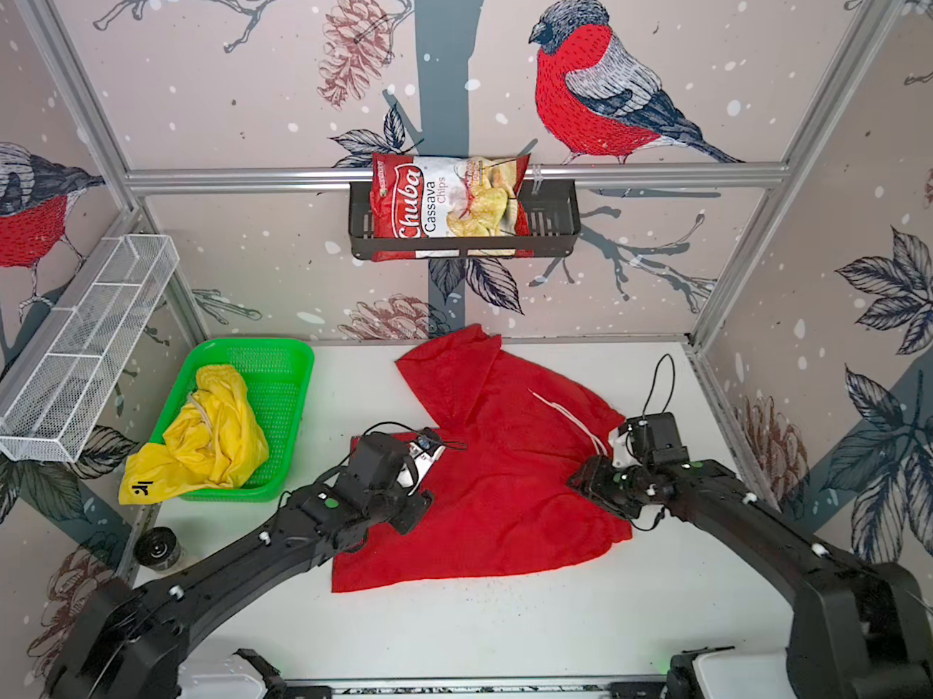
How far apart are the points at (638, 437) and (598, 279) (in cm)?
53.8
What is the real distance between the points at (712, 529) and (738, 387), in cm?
67.7
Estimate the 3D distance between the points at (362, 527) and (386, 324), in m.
0.70
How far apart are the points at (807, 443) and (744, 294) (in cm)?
35.2
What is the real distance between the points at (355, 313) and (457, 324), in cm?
24.2
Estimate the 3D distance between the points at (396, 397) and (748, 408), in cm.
74.8
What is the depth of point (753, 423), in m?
1.08
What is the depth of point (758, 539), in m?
0.52
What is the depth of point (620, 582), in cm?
89.5
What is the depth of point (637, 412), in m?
1.09
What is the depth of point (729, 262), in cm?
110.6
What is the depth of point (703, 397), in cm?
113.5
